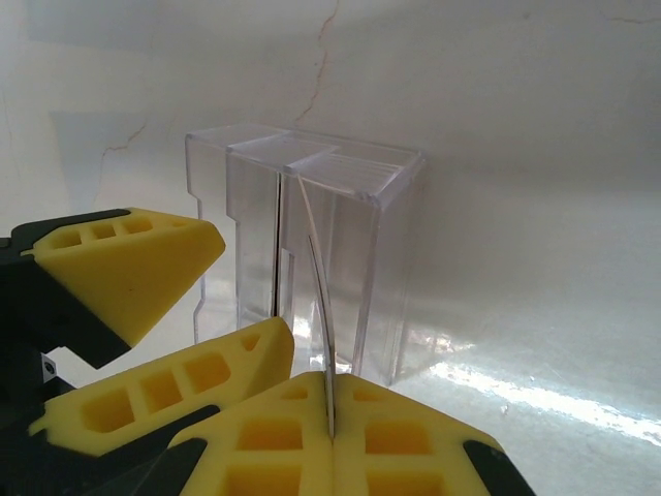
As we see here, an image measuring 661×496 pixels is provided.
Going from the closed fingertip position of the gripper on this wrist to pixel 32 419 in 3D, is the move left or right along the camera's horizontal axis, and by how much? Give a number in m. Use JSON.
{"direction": "left", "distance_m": 0.067}

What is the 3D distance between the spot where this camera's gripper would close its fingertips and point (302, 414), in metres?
0.02

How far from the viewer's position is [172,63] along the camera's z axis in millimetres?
221

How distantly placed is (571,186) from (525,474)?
107 millimetres

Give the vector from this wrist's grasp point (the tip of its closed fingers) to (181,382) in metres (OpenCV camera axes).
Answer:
(-0.038, 0.000, 0.006)

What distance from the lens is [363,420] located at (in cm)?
7.0

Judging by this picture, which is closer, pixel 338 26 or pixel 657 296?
pixel 657 296

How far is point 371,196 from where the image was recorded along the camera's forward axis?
0.460ft

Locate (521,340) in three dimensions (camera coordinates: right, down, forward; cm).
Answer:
(6.6, 3.2, 13.8)

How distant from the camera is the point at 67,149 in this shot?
0.34 m

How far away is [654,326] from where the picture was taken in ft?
0.37

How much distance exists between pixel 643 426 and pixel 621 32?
0.11 meters

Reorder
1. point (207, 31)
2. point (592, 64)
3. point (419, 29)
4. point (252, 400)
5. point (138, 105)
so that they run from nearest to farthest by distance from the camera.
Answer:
1. point (252, 400)
2. point (592, 64)
3. point (419, 29)
4. point (207, 31)
5. point (138, 105)

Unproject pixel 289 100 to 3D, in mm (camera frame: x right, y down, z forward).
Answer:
(-17, -64, 176)

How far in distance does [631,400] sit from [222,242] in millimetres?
152

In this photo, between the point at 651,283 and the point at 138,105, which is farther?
the point at 138,105

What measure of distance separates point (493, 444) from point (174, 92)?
232 millimetres

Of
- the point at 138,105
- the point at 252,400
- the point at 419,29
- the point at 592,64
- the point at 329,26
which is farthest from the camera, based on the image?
the point at 138,105

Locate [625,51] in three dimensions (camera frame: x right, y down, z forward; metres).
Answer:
(0.076, -0.050, 0.102)

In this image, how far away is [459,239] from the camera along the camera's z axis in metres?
0.14

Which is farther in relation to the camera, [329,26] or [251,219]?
[251,219]

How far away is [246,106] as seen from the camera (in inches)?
7.60

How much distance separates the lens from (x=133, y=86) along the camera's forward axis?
25.2cm

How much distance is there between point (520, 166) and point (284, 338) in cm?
8.9

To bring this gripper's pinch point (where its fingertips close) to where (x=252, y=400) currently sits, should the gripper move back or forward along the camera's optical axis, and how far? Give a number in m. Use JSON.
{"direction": "back", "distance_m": 0.018}

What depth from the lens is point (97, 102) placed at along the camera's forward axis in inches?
11.34

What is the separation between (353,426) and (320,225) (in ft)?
0.37
